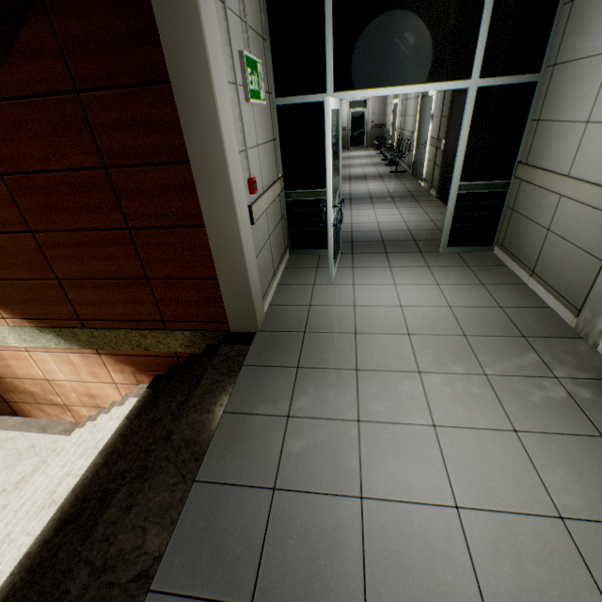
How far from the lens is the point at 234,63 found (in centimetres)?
237

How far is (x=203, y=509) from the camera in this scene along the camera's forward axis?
169 cm

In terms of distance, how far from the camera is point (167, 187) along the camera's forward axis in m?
2.43

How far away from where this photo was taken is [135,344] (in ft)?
11.1

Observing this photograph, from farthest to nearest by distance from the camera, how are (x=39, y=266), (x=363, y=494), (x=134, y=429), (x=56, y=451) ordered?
(x=56, y=451) > (x=39, y=266) > (x=134, y=429) > (x=363, y=494)

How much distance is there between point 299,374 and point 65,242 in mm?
2518

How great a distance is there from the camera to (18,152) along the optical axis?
2443 millimetres

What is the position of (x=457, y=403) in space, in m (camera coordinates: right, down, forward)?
(1.13, 0.74, 2.17)

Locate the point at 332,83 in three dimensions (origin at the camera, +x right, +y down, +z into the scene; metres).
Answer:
(0.37, -2.55, 3.52)

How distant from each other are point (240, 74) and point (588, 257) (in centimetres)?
341

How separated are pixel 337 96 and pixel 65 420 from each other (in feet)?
19.1

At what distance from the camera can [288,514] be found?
164 centimetres

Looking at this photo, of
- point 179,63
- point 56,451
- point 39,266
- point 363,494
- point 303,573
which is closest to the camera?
point 303,573

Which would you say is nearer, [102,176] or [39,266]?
[102,176]

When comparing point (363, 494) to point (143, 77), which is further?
point (143, 77)

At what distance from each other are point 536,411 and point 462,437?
0.60 meters

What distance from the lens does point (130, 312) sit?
10.5 ft

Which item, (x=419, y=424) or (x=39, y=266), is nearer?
(x=419, y=424)

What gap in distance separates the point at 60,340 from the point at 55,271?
971mm

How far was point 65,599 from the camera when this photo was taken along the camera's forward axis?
1.54 metres

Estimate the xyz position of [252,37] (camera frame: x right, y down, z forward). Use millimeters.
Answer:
(-468, -2549, 2908)

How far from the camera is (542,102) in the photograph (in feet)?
10.7

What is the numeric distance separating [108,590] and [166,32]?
308 centimetres
